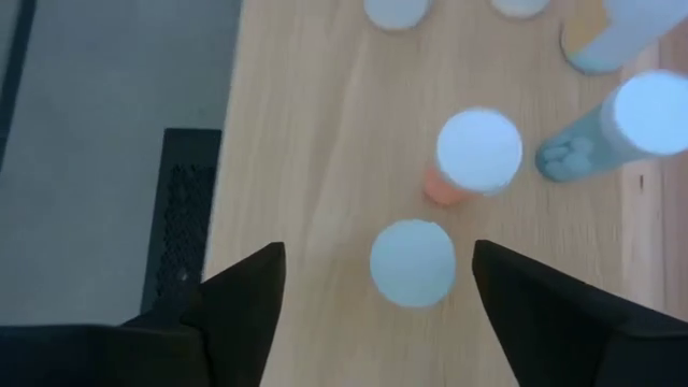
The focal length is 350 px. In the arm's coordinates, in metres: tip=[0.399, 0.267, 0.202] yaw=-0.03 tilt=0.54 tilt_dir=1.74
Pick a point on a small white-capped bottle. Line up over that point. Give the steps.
Small white-capped bottle: at (414, 263)
Spot straight below the gripper: (379, 257)
Error right in the image ≈ 0.010 m
Error up in the image ≈ -0.002 m
Image right, in the arm's axes = (cos(yaw), sin(yaw)) = (cos(-0.03), sin(-0.03)) = (1.000, -0.030)
Image up, in the arm's axes = (-sin(yaw), cos(yaw)) = (0.030, 1.000)
Move = error right * image right + error up * image up = 0.010 * (1.000, -0.030) + (-0.002) * (0.030, 1.000) = (0.010, -0.002) m
Target = tip + move = (0.399, 0.267) + (0.010, -0.002) = (0.409, 0.265) m
Distance to move = sqrt(0.010^2 + (-0.002)^2) = 0.010 m
Lined up before the move (within 0.02 m)? 0.010 < 0.02, so yes
